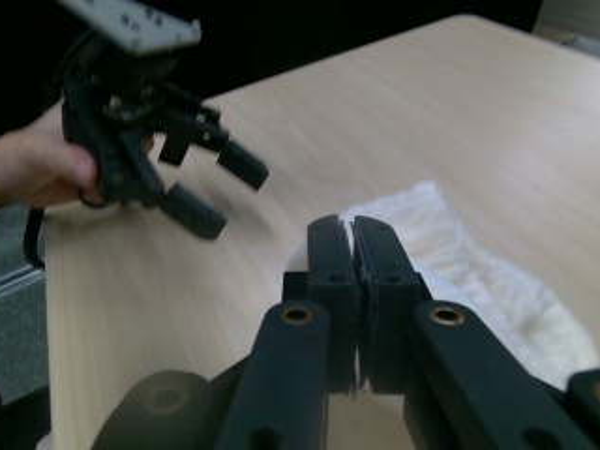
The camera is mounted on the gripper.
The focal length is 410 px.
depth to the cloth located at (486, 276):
25.7 cm.
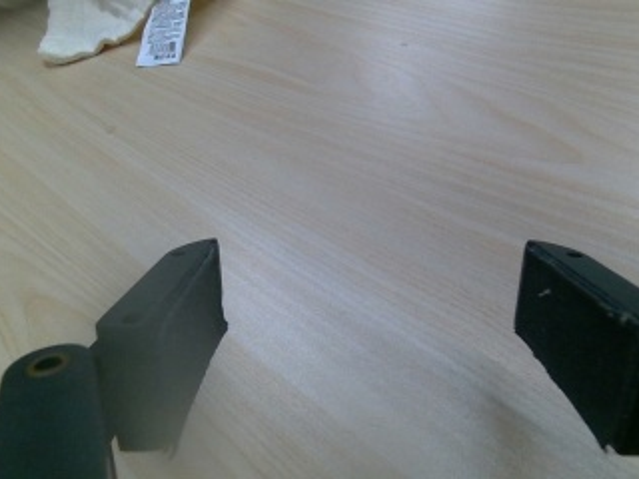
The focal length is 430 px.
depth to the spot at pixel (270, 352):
14.0 cm.
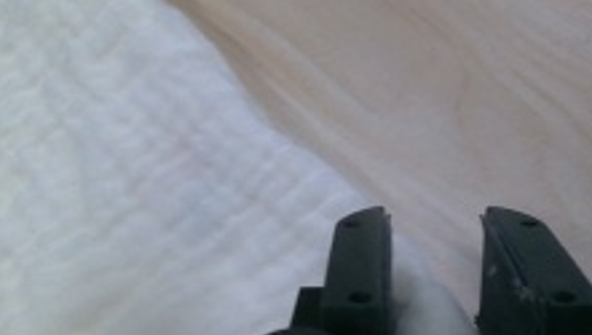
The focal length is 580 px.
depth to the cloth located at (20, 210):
13.8 cm.
